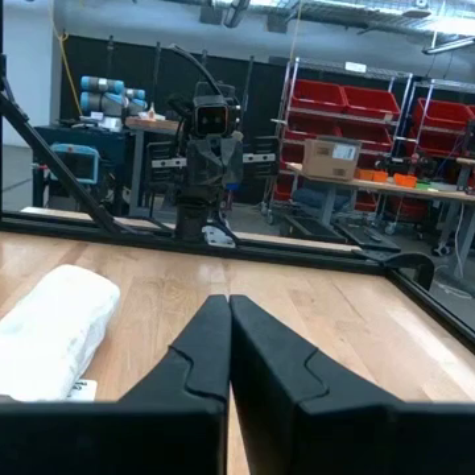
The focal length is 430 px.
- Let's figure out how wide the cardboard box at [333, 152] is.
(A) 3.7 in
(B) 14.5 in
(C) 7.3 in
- B
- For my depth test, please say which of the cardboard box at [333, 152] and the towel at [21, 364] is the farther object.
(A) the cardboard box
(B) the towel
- A
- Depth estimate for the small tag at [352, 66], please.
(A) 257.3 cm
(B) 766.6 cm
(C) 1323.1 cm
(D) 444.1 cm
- D
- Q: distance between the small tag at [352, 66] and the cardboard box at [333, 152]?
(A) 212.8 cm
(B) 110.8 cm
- A
